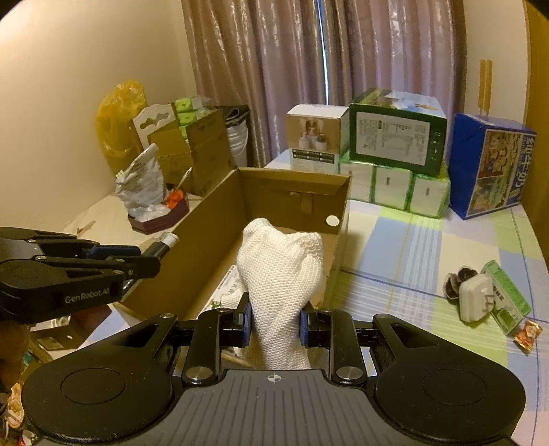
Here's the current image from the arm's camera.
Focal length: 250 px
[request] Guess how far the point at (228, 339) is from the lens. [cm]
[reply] Roughly 9.5 cm.
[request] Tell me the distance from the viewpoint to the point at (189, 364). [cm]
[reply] Roughly 6.0 cm.
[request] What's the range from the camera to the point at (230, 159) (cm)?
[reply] Roughly 155.3 cm.
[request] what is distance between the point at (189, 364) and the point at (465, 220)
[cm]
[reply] Roughly 63.1 cm.
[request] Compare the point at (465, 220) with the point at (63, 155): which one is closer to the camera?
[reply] The point at (465, 220).
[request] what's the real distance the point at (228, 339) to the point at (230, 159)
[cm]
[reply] Roughly 157.2 cm.
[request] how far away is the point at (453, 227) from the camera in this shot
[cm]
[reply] Roughly 46.5 cm.
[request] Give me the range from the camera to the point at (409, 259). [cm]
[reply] Roughly 42.1 cm.
